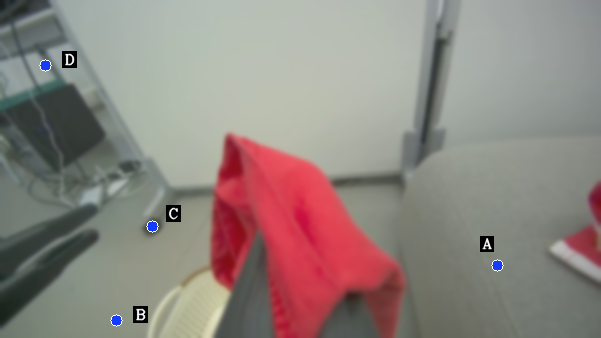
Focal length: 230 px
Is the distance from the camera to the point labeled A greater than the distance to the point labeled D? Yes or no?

No.

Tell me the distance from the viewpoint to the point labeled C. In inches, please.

Measured from the camera, the point labeled C is 33.4 inches away.

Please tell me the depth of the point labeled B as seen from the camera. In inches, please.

The point labeled B is at a depth of 24.1 inches.

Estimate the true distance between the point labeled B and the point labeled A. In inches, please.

Between the point labeled B and the point labeled A, the distance is 34.5 inches.

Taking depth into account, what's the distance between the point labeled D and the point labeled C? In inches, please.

In the real scene, the point labeled D and the point labeled C are separated by 75.4 inches, point to point.

